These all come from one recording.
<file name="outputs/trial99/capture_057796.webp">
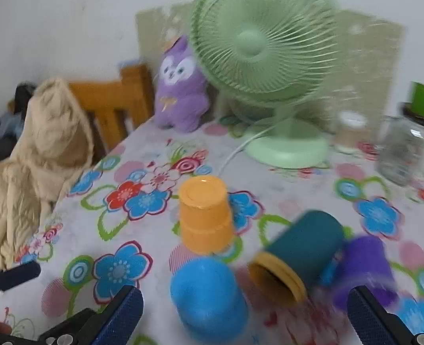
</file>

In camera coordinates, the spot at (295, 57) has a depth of 26.6cm.
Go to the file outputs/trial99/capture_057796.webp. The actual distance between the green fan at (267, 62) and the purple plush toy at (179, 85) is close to 25.1cm.
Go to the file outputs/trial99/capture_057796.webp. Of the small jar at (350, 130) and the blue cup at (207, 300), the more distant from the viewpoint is the small jar.
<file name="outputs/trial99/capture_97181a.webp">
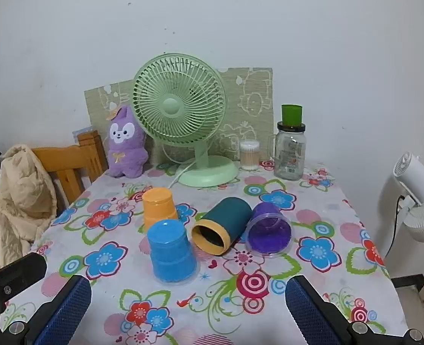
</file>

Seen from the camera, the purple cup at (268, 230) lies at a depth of 36.3cm.
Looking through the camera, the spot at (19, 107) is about 69.7cm away.
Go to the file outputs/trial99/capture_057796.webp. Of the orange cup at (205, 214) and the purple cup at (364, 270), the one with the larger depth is the orange cup.
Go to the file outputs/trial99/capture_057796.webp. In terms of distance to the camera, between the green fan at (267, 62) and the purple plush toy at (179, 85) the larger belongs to the purple plush toy.
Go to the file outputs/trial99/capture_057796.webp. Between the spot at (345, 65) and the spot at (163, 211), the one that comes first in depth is the spot at (163, 211).
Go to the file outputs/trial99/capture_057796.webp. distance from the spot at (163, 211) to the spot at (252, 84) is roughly 22.0cm
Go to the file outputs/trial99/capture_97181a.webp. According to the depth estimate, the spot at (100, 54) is 62.2cm from the camera.
